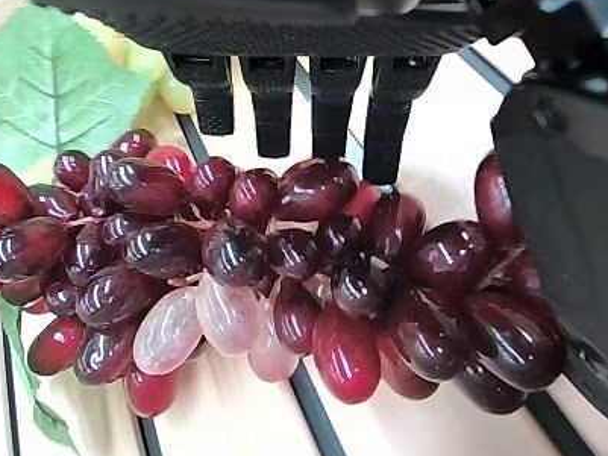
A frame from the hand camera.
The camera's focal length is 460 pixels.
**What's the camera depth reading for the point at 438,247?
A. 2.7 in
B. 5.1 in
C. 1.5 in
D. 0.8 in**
B

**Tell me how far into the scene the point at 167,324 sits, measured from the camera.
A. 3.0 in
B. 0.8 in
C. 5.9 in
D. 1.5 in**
C

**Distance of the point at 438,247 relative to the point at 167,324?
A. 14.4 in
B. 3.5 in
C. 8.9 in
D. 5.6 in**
B

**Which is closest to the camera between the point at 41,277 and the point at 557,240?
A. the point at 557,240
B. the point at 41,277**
A

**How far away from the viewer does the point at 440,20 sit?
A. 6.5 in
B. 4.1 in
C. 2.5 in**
C

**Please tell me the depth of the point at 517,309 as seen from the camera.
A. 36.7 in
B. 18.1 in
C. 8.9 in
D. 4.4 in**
D

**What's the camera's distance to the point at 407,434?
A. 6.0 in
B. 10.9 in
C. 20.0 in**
A

